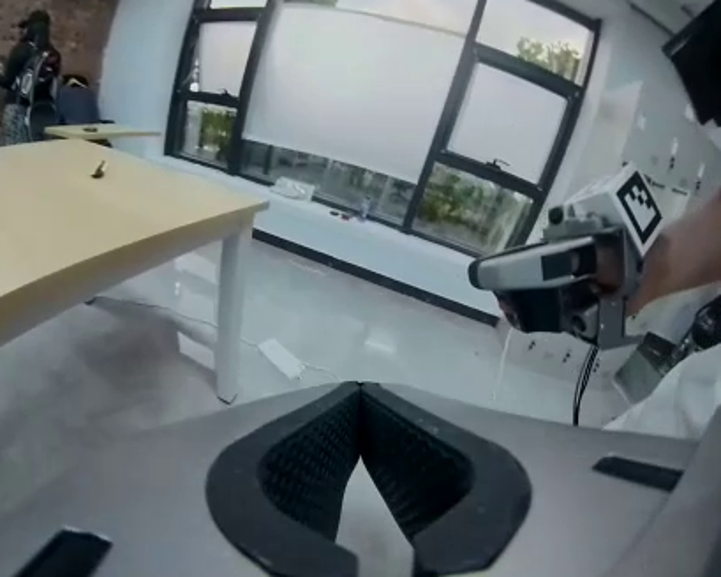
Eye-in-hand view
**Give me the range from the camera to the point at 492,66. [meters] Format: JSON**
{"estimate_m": 1.390}

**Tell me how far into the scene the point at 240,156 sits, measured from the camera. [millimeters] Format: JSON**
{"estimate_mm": 2045}

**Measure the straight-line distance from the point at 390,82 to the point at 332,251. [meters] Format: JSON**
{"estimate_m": 1.330}

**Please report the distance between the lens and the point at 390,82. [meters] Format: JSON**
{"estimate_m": 1.579}

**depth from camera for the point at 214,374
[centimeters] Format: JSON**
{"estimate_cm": 92.7}

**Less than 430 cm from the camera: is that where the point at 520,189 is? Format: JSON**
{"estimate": true}

